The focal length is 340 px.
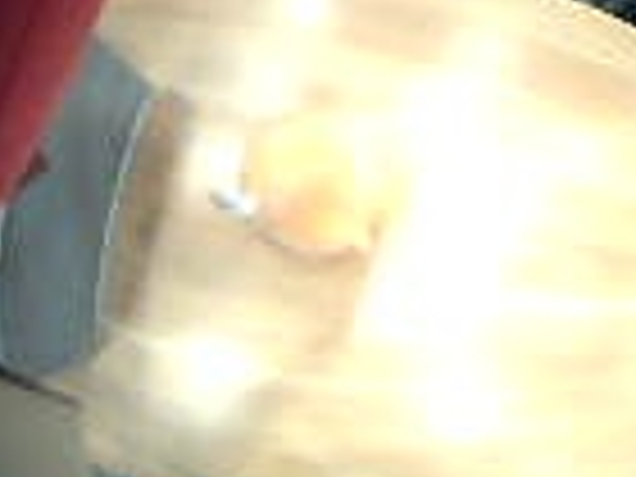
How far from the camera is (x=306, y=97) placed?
1.185 feet

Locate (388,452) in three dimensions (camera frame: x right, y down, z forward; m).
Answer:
(0.057, 0.233, 0.347)

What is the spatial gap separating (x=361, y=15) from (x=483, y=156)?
22.5 cm

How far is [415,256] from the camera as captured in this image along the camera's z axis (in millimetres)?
342

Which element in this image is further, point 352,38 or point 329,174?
point 352,38

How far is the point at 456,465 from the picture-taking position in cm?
33.6

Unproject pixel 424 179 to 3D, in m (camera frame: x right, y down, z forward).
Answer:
(0.108, -0.059, 0.341)

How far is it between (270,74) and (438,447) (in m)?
0.45

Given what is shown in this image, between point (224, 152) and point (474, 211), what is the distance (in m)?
0.27

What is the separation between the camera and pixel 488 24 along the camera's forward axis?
1.081 ft

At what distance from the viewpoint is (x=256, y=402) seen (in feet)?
1.20

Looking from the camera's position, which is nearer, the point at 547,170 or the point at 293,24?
the point at 547,170

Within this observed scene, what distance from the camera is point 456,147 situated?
33.6 centimetres

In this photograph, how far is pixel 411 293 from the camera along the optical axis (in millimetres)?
343

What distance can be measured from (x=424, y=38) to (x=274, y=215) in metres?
0.27

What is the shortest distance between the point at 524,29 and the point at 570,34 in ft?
0.24

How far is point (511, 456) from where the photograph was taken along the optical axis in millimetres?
326

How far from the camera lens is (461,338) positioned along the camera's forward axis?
0.34 m

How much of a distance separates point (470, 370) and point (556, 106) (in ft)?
1.06

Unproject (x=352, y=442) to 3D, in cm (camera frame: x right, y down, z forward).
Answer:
(2.1, 21.8, 35.3)
